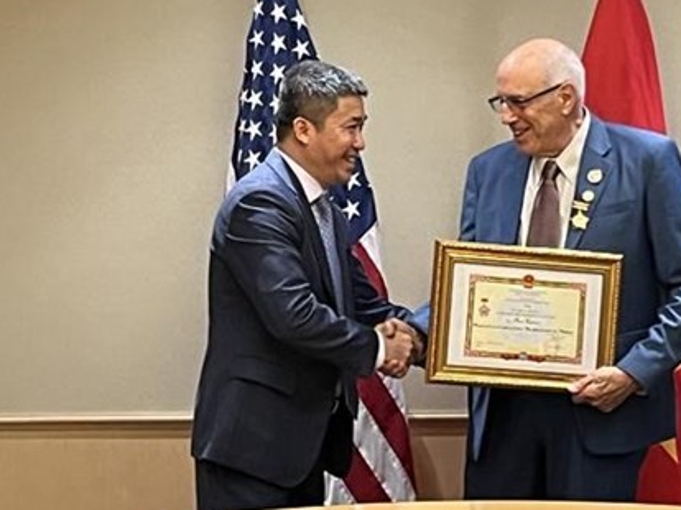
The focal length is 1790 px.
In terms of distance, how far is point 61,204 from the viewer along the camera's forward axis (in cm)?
500

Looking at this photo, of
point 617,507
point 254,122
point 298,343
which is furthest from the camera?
point 254,122

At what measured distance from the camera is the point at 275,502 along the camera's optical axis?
405 centimetres

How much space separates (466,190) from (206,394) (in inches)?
34.7

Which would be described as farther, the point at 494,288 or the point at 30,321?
the point at 30,321

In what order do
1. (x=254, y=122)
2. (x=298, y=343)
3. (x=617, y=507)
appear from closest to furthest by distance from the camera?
(x=617, y=507) < (x=298, y=343) < (x=254, y=122)

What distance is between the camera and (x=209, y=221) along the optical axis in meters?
4.99

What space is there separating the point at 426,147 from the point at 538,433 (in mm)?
1071

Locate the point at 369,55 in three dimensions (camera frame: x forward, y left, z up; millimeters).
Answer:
(4985, -80, 558)

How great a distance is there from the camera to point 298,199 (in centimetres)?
411

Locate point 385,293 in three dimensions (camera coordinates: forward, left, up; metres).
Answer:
(4.91, -0.12, -0.11)

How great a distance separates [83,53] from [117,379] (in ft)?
2.99

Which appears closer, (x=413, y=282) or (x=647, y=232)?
(x=647, y=232)

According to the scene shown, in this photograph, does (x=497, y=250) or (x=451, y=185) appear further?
(x=451, y=185)

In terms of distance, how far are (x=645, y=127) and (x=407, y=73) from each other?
0.70 meters

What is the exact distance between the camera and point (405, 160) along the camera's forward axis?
16.4 ft

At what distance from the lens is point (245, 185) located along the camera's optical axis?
4.07m

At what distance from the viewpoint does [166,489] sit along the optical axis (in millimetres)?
5020

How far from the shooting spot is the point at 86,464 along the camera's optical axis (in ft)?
16.5

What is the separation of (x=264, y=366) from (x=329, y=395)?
0.19 m

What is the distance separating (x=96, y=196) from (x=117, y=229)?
109 millimetres

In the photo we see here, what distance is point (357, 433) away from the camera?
479 cm

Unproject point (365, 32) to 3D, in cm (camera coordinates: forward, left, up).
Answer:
(498, -7, 62)
